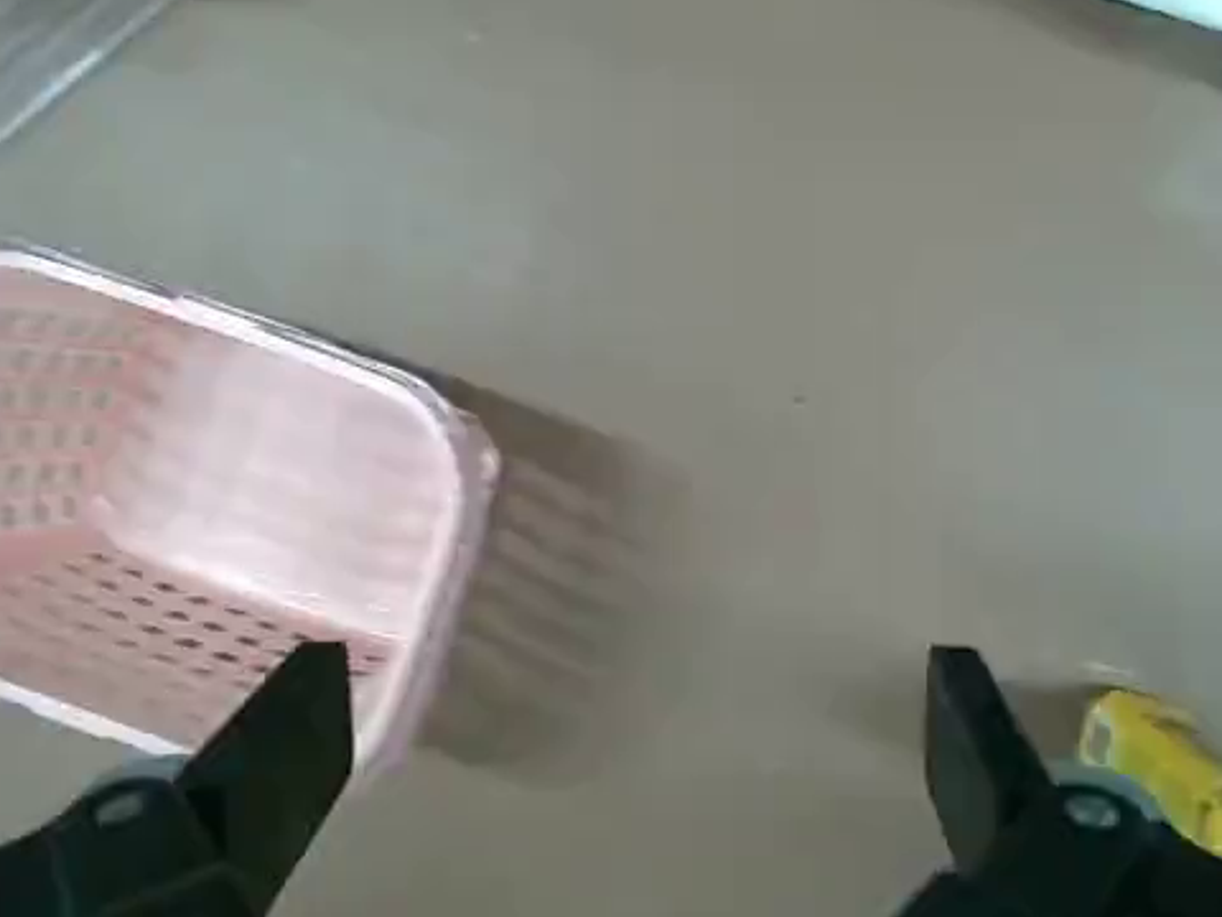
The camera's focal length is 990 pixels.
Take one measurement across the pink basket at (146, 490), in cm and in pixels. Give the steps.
Physical size ≈ 20.0 cm
Edge pixels: (87, 730), (216, 306)
Apparent size = √((216 - 87)² + (730 - 306)²) = 443 px
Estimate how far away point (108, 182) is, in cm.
62.3
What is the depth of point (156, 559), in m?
0.601
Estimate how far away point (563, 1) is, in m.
0.621
